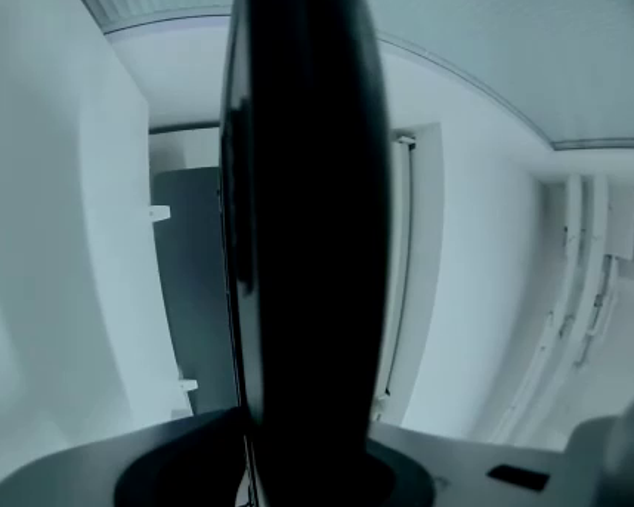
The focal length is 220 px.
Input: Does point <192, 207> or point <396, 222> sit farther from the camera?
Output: Point <396, 222>
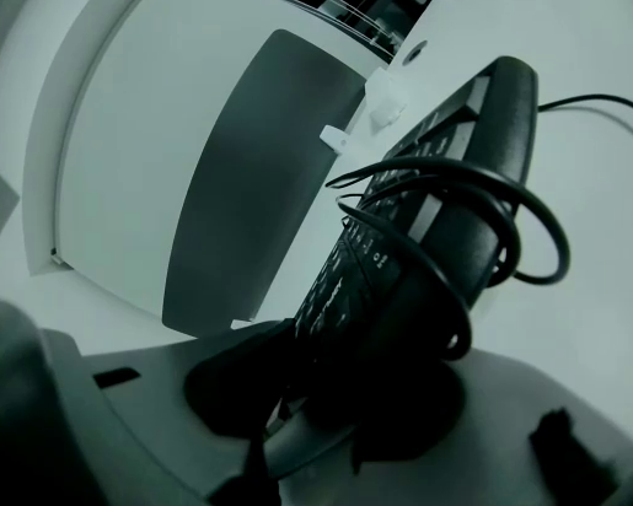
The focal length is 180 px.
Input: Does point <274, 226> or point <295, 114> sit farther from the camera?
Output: Point <274, 226>
